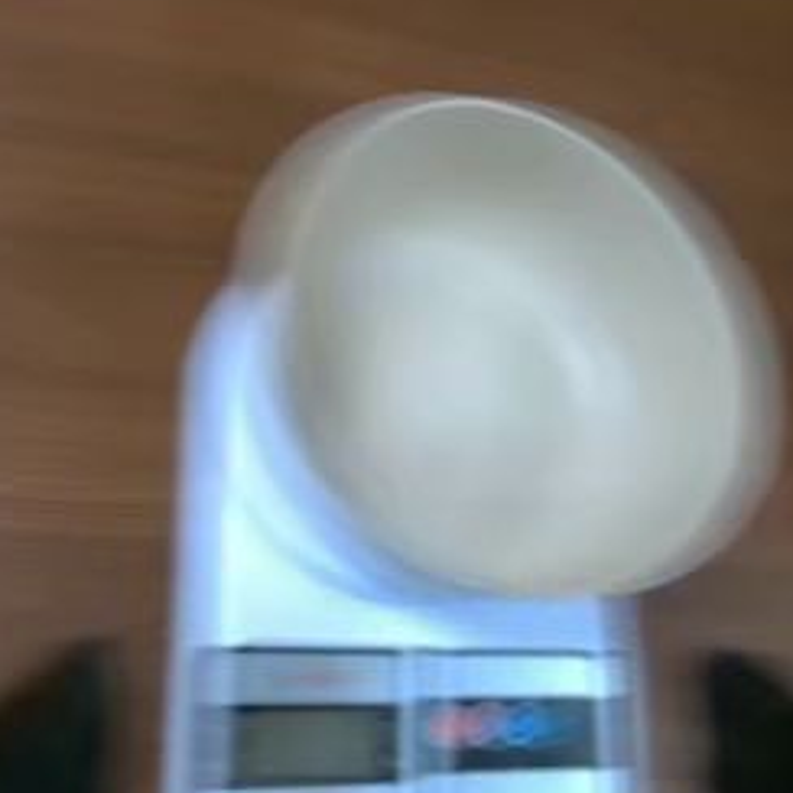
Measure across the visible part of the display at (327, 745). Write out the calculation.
Physical size ≈ 5.1 cm
Edges: (235, 745), (394, 745)
Size in the image = 394 - 235 = 159 px
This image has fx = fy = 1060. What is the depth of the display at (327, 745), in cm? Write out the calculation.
Distance = focal length * physical size / size in the image = 1060 * 5.1 / 159 = 34.0 cm
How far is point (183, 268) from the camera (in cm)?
40.6
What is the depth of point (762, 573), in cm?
44.1
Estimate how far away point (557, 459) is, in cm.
38.1
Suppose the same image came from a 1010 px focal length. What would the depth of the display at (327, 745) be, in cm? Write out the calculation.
Distance = focal length * physical size / size in the image = 1010 * 5.1 / 159 = 32.4 cm
